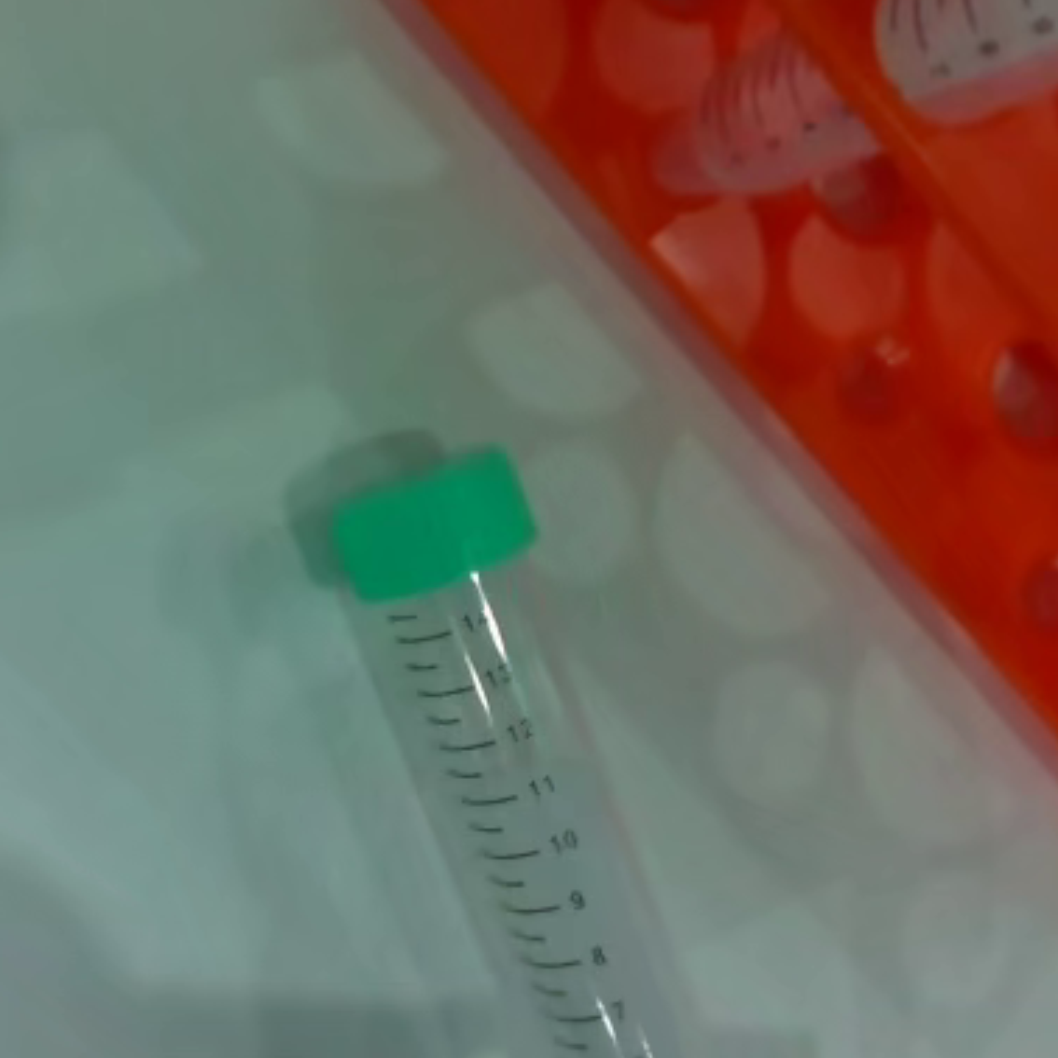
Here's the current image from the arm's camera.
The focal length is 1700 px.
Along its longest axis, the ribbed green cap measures 20 mm.
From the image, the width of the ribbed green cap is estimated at 11 mm.
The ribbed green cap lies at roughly 167 mm from the camera.
